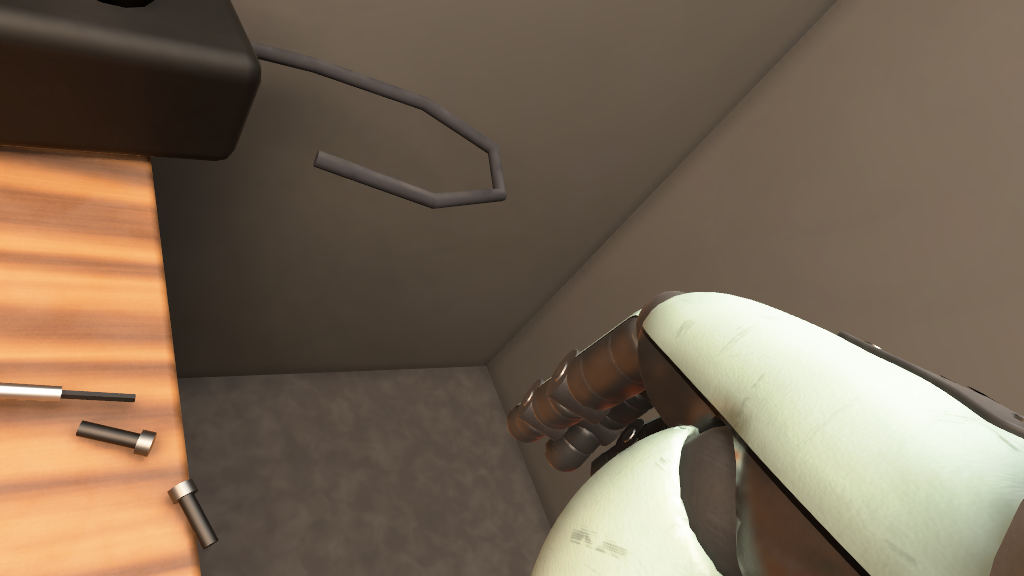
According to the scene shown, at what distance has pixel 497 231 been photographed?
1263mm

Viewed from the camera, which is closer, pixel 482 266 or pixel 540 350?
pixel 482 266

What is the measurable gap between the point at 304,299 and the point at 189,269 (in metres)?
0.227

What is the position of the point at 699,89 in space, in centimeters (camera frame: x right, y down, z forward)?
(33.5, -35.5, 113.6)

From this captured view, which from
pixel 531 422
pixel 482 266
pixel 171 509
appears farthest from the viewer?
pixel 482 266

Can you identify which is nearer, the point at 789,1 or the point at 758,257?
the point at 789,1

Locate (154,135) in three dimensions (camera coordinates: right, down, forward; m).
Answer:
(-0.300, -0.128, 0.533)

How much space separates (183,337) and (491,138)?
0.674 meters

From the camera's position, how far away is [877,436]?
0.220 feet

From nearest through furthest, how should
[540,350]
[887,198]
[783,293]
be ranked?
[887,198]
[783,293]
[540,350]

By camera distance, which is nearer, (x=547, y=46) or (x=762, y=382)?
(x=762, y=382)

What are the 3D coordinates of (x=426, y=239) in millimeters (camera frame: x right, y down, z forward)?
(-161, -92, 1199)

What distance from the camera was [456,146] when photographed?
1.027 meters

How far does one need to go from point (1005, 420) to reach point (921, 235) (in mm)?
1069

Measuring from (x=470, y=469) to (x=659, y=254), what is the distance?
676mm

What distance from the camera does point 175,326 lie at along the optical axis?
1134 millimetres

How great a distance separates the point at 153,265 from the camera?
1.636 ft

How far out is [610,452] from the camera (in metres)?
0.213

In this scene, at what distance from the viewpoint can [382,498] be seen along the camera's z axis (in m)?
1.350

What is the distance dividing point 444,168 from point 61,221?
0.640m

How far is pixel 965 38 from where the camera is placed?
93.5cm

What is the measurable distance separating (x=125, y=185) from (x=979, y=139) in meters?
1.077

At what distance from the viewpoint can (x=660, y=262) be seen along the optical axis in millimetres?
1334
